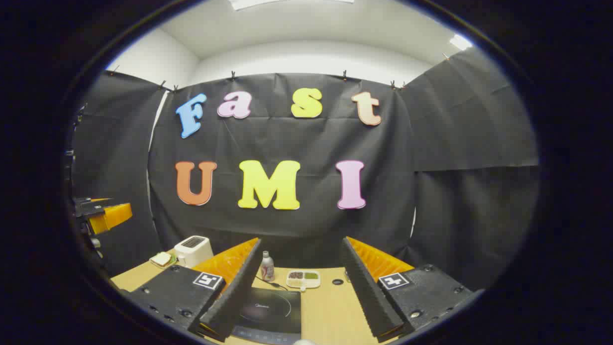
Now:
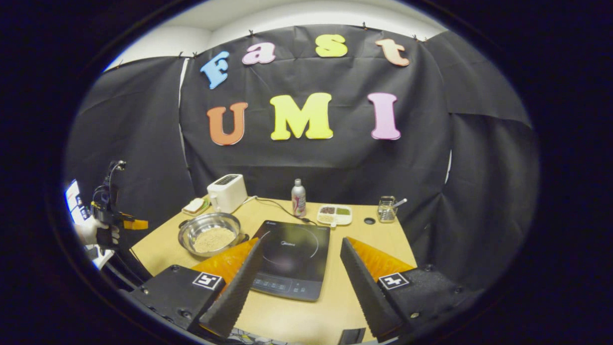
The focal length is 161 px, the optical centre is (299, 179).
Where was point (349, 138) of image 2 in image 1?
[315, 208]
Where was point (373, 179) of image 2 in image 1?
[339, 244]
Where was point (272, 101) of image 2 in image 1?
[241, 165]
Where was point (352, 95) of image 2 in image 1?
[321, 163]
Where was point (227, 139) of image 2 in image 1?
[193, 198]
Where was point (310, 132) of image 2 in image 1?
[277, 202]
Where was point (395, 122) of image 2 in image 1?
[361, 190]
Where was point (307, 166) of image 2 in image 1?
[273, 234]
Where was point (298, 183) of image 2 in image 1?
[266, 255]
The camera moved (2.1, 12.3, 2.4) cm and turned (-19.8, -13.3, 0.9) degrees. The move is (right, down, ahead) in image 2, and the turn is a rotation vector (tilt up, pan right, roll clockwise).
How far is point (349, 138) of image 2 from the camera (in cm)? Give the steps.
In image 1: (315, 208)
Lens distortion: too large to triangulate
Estimated depth: about 78.0 cm
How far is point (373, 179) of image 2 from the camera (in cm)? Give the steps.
In image 1: (339, 244)
Lens distortion: too large to triangulate
Estimated depth: about 82.8 cm
